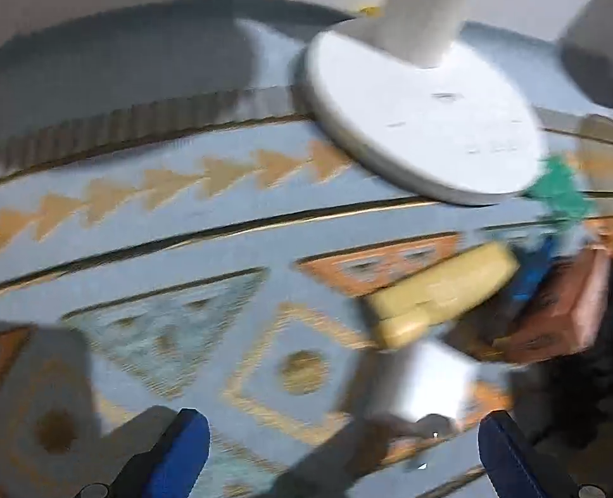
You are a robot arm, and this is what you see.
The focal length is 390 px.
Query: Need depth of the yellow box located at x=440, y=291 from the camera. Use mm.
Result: Around 156 mm.
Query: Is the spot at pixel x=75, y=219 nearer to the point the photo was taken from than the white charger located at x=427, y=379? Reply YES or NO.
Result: NO
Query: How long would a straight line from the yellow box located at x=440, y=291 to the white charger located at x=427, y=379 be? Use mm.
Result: Straight line: 44 mm.
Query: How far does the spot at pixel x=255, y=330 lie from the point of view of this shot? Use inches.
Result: That's 5.8 in.
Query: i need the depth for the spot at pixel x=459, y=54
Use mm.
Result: Estimated at 244 mm.
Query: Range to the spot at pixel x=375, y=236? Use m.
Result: Maybe 0.177 m.
